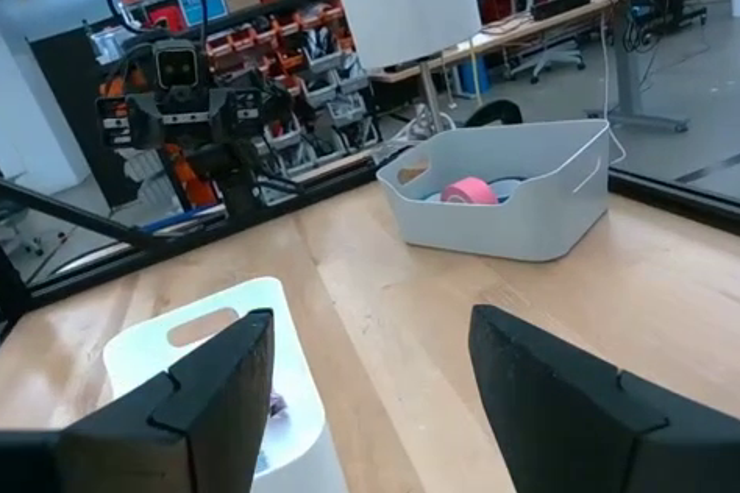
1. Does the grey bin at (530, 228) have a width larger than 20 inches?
no
